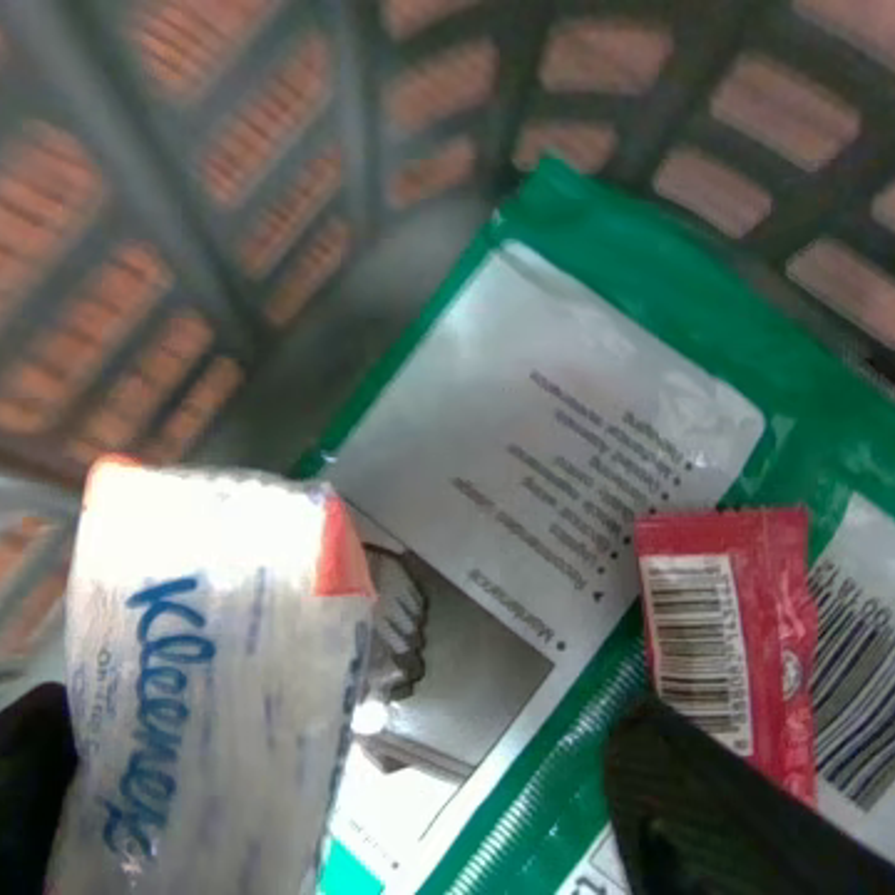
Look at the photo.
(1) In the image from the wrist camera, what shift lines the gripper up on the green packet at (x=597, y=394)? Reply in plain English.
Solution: For a straight-on approach to the green packet at (x=597, y=394), shift the end effector 4.7cm right and 1.6cm up.
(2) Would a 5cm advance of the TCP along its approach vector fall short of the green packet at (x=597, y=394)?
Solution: yes
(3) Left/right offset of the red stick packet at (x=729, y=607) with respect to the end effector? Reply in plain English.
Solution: I need to move sideways to line up with the red stick packet at (x=729, y=607), and the move is 6.6cm right.
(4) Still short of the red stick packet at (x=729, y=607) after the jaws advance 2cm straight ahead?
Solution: yes
